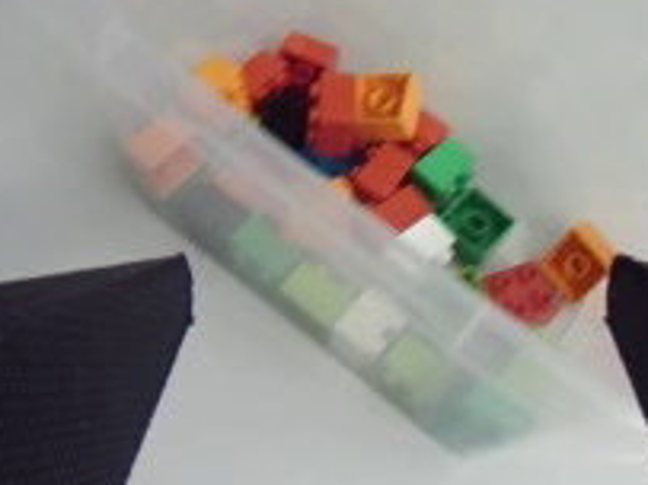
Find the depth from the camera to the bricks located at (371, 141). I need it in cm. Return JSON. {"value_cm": 38.2}
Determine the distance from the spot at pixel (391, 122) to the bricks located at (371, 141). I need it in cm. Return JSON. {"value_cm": 2.1}
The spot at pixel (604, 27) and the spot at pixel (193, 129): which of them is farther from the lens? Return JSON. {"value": "spot at pixel (604, 27)"}
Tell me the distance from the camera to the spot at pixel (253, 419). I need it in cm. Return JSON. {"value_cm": 34.3}
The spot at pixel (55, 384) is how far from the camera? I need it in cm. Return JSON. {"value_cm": 8.0}
